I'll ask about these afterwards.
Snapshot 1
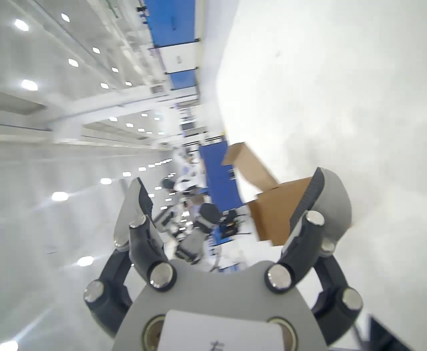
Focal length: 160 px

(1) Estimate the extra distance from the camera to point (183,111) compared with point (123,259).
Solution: by 6028 mm
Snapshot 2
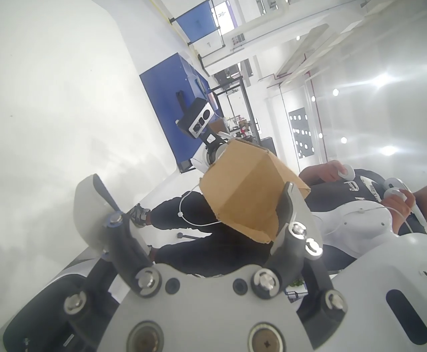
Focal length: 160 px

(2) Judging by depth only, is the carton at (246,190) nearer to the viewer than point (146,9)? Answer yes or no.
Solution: Yes.
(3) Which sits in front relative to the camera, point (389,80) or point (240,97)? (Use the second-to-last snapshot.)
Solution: Point (389,80) is closest.
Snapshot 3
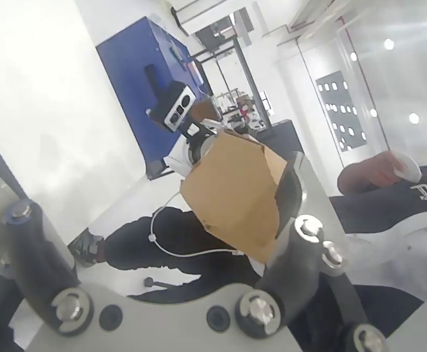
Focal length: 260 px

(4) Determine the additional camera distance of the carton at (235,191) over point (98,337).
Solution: Around 154 mm deeper.
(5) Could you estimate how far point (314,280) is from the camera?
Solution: It's about 80 mm away.
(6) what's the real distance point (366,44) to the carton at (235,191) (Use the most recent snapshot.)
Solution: It comes to 7533 mm.
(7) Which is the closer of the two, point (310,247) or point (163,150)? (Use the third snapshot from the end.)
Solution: Point (310,247) is nearer.
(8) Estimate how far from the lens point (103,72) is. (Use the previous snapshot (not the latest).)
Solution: Its depth is about 404 mm.
